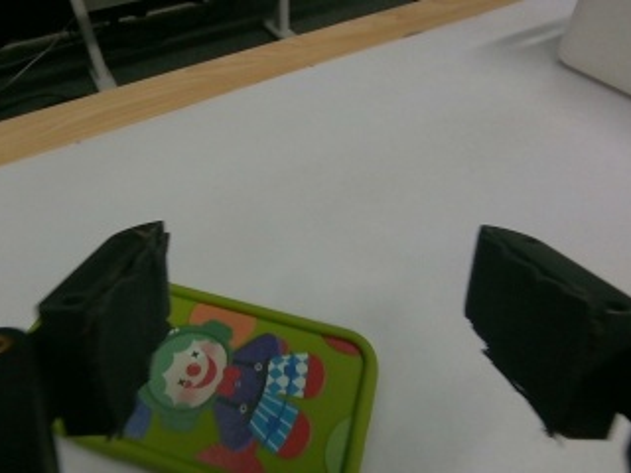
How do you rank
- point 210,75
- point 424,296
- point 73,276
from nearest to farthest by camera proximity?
point 73,276 → point 424,296 → point 210,75

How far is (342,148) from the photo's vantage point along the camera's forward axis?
294mm

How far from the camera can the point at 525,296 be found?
0.085m

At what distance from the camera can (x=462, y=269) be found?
0.230 meters

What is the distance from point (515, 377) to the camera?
0.293ft

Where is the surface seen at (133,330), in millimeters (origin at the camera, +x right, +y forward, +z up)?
(-34, 76, -17)

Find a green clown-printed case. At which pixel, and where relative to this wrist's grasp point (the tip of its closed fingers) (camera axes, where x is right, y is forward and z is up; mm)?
[257,387], offset (-24, 58, -53)

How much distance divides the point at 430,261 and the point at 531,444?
9.3 centimetres

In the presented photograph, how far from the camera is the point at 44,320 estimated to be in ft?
0.203

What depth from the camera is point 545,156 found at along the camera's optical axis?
296 millimetres

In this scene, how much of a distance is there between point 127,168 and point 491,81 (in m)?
0.291

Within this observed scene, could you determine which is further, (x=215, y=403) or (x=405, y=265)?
(x=405, y=265)

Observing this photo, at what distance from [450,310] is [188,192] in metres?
0.164

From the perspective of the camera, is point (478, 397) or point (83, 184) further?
point (83, 184)

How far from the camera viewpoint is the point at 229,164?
0.915 ft

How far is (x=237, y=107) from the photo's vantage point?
1.064ft

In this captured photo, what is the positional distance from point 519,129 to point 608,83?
0.331 ft

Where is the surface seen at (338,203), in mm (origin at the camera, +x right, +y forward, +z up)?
(13, 258, 19)
